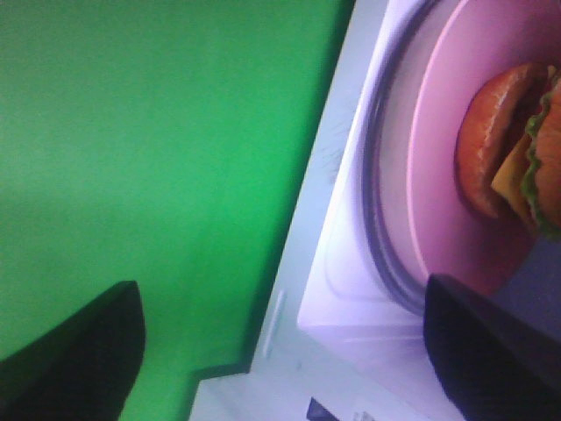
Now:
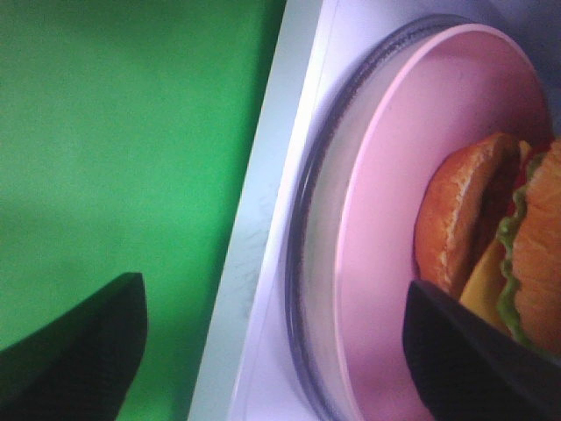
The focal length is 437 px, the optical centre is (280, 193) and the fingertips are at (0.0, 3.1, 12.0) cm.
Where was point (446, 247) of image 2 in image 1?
[484, 145]
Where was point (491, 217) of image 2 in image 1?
[521, 122]
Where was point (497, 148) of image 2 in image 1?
[529, 72]
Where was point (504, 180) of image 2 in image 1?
[534, 94]
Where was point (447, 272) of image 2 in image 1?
[483, 164]
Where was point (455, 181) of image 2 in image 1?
[494, 95]
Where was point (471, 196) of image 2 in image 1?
[506, 106]
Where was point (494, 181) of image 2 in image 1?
[526, 97]
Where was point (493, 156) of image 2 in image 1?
[526, 77]
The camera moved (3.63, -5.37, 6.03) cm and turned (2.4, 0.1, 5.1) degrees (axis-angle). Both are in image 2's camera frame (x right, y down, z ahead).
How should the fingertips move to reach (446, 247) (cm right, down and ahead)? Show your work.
Same point in image 1: (484, 145)
Lens distortion: small
Without the rotation = (484, 145) rotated by (-2.4, -0.1, -5.1) degrees = (478, 146)
Shift in y = 146 - 247 = -101 px
Pixels from centre = 146 - 193 = -47 px
Depth = (focal length * move down - pixels from centre * move ahead) / shift = (437 * (-5.37) - (-47) * 6.03) / (-101) = (-2346.69 - (-283.41)) / (-101) = -2063.28 / (-101) = 20.4 cm
Right of the camera = (x - centre x) * depth / focal length = (446 - 280) * 20.4 / 437 = 7.7 cm
Down from the camera = (y - centre y) * depth / focal length = (247 - 193) * 20.4 / 437 = 2.5 cm
Offset = (right, down, depth) - fingertips = (7.7, 2.5, 20.4) - (0.0, 3.1, 12.0) = (7.7, -0.6, 8.4) cm
Between the fingers? no
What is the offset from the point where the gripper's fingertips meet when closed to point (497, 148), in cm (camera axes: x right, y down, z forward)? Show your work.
Same point in image 1: (529, 72)
Lens distortion: small
Without the rotation = (529, 72) rotated by (-2.4, -0.1, -5.1) degrees = (514, 70)
Shift in y = 70 - 148 = -78 px
Pixels from centre = 70 - 193 = -123 px
Depth = (focal length * move down - pixels from centre * move ahead) / shift = (437 * (-5.37) - (-123) * 6.03) / (-78) = (-2346.69 - (-741.69)) / (-78) = -1605 / (-78) = 20.6 cm
Right of the camera = (x - centre x) * depth / focal length = (497 - 280) * 20.6 / 437 = 10.2 cm
Down from the camera = (y - centre y) * depth / focal length = (148 - 193) * 20.6 / 437 = -2.1 cm
Offset = (right, down, depth) - fingertips = (10.2, -2.1, 20.6) - (0.0, 3.1, 12.0) = (10.2, -5.2, 8.6) cm
Between the fingers? no
